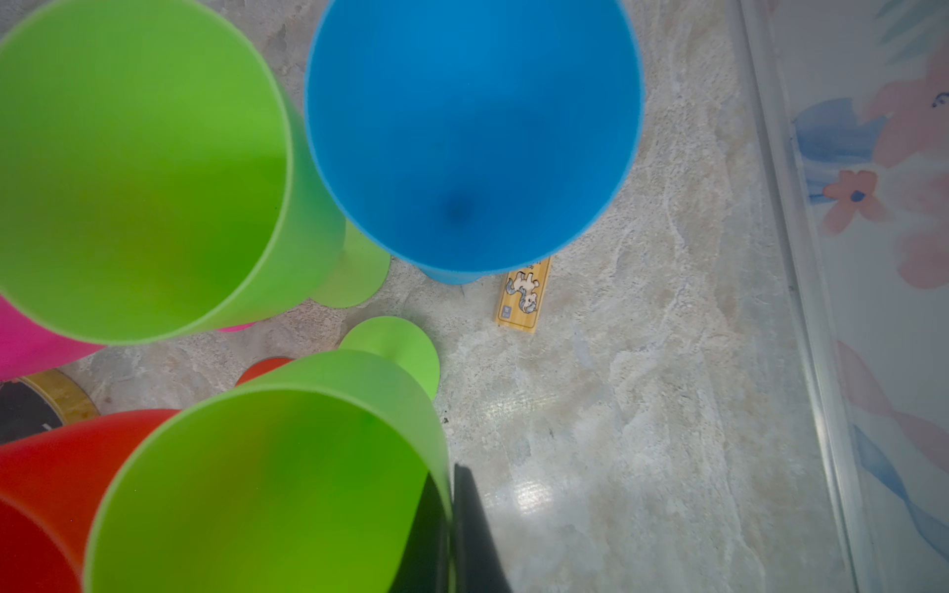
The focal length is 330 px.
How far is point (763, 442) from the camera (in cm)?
24.5
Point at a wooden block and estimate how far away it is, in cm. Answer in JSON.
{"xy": [522, 291], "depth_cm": 23.2}
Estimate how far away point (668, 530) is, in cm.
24.6
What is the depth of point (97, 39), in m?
0.089
